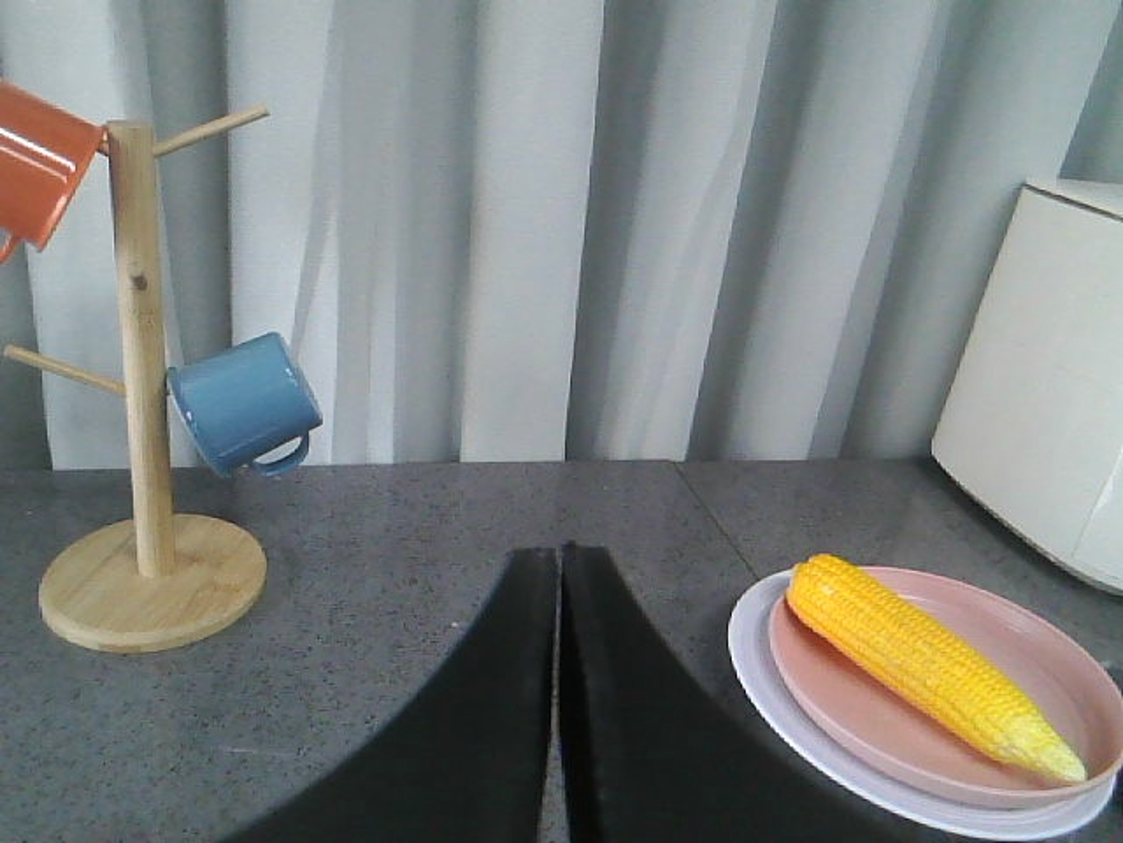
<question>If you trim the photo inward from its left edge, which gets cut off first, the wooden mug tree or the corn cob?
(A) the corn cob
(B) the wooden mug tree</question>
<answer>(B)</answer>
<question>Which has fewer pixel columns between it and the image's left edge: the corn cob or the wooden mug tree?
(A) the corn cob
(B) the wooden mug tree</question>
<answer>(B)</answer>
<question>Which way should the white plate at (785, 724) slide to reach the nearer side edge of the photo, left or right?
(A) left
(B) right</question>
<answer>(B)</answer>
<question>Which side of the image centre is crowded by the white plate at (785, 724), right or left?
(A) left
(B) right</question>
<answer>(B)</answer>
